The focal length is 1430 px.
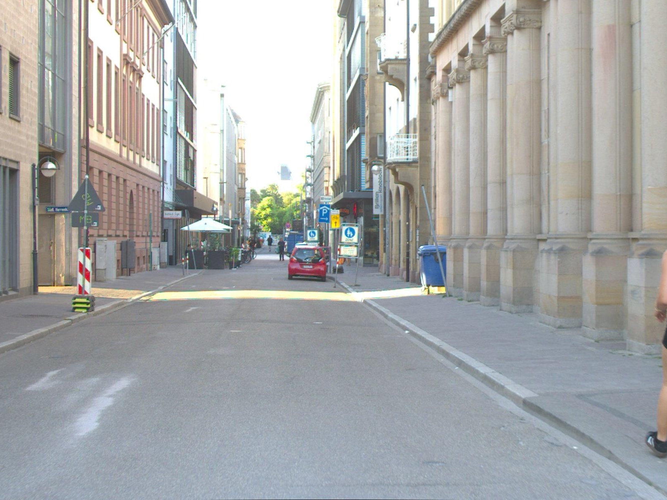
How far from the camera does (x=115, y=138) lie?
2077 inches

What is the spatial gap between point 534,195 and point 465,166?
13.3m

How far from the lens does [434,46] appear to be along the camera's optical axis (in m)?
48.7

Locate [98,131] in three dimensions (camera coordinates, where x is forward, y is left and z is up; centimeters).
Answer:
(4789, 789, 394)

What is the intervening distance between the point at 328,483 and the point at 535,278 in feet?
64.9

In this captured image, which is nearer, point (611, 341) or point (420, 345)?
point (611, 341)

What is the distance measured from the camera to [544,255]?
27906mm

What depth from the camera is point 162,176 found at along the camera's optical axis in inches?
2782

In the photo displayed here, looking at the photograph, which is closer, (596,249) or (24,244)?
(596,249)

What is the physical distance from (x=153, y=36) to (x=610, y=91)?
157 feet

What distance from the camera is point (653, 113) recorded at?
802 inches

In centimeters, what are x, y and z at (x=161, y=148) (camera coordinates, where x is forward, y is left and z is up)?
(7068, 852, 496)

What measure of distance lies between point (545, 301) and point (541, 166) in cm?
263

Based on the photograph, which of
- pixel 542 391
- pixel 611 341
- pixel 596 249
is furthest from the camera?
pixel 596 249

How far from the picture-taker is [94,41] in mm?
47551

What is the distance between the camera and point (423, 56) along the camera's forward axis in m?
52.0

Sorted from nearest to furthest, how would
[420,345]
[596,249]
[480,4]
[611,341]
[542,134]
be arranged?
[611,341], [420,345], [596,249], [542,134], [480,4]

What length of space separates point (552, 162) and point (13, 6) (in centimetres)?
1371

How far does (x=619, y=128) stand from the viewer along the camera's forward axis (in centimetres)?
2068

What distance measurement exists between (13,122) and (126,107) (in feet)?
74.7

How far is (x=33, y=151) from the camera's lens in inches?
1422

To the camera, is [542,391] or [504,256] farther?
[504,256]

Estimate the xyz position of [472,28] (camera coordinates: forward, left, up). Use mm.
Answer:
(37166, -3624, 5720)
